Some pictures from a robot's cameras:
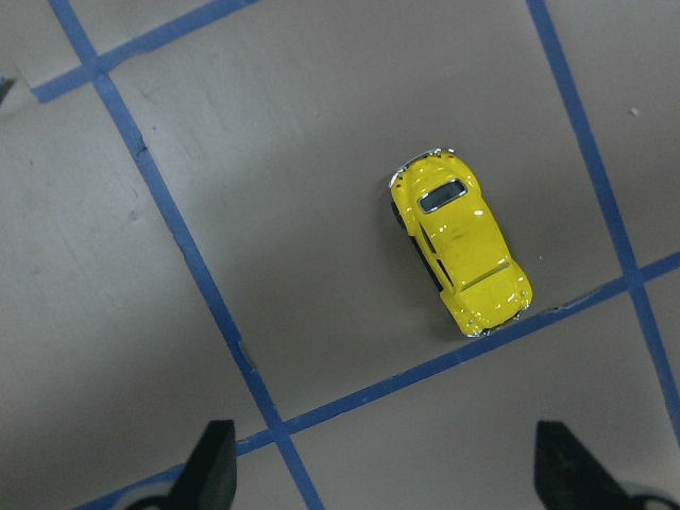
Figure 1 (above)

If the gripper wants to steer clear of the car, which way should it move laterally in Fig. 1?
left

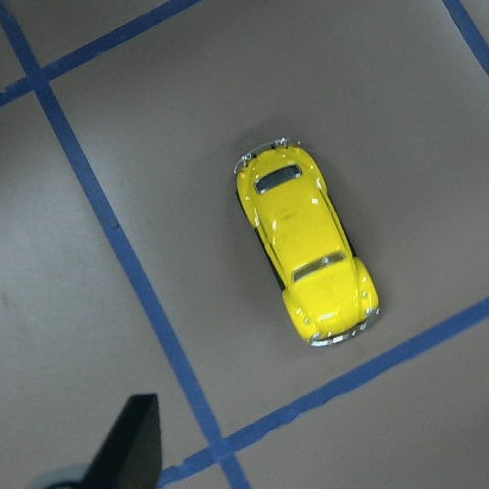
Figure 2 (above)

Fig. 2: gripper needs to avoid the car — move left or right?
left

